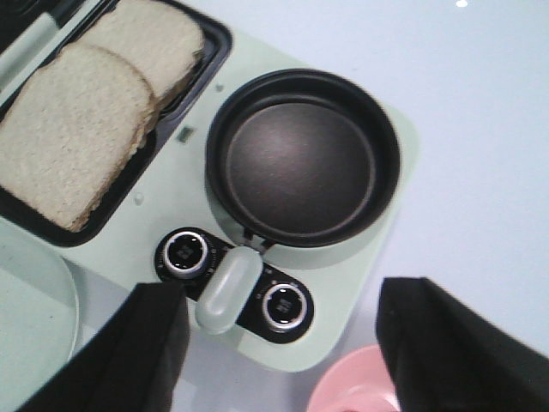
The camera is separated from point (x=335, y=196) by thirty-six centimetres.
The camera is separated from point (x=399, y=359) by nine centimetres.
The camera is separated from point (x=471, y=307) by forty centimetres.
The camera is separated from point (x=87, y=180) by thirty-two centimetres.
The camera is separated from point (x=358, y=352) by thirty-one centimetres.
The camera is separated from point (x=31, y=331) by thirty-five centimetres.
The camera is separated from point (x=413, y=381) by nine centimetres.
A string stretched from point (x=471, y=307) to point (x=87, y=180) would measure thirty-five centimetres.
